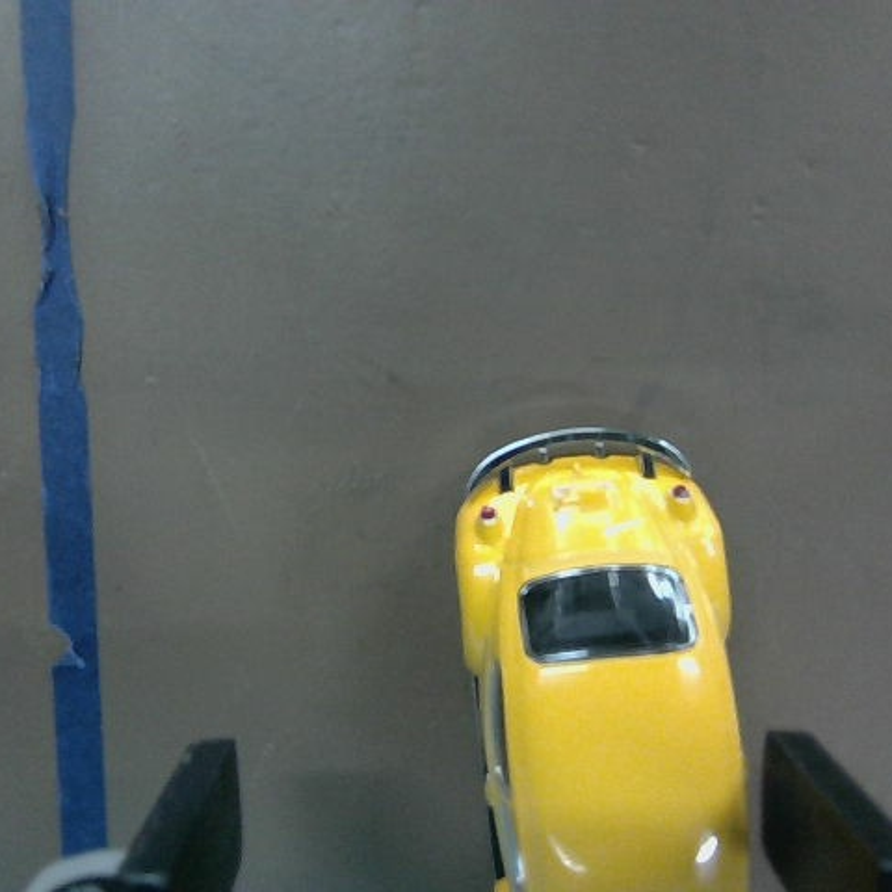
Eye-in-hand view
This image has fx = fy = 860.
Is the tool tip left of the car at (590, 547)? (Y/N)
Y.
